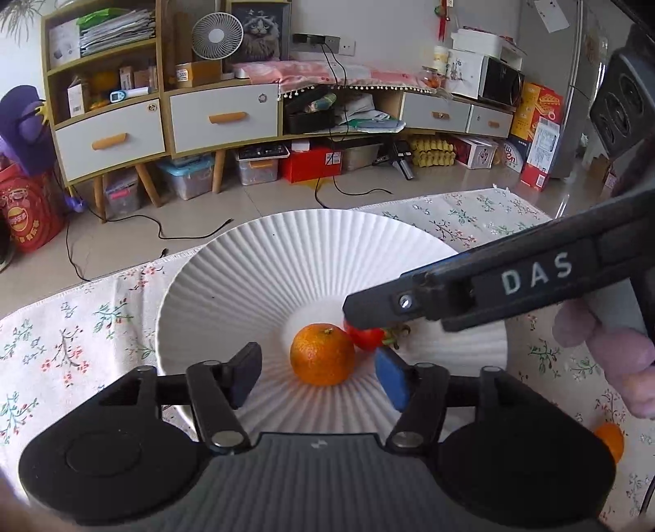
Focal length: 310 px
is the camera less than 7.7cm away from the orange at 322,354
no

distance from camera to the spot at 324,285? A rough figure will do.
approx. 23cm

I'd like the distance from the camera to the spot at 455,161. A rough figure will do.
approx. 150cm

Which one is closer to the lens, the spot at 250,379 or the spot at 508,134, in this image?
the spot at 250,379

